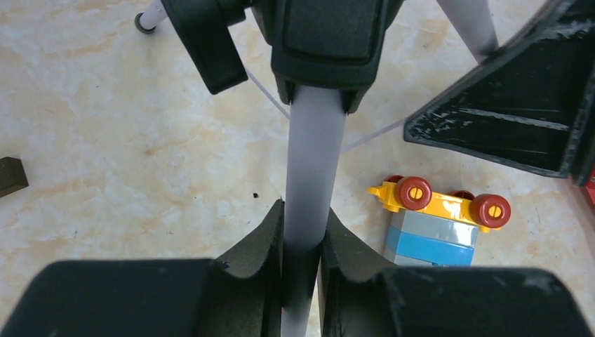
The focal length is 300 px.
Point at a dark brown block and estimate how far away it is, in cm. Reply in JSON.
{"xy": [13, 178], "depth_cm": 27.9}
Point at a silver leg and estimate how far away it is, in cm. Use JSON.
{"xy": [316, 122], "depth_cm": 6.9}
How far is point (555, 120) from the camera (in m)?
0.131
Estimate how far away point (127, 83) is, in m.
0.311
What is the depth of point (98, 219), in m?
0.287
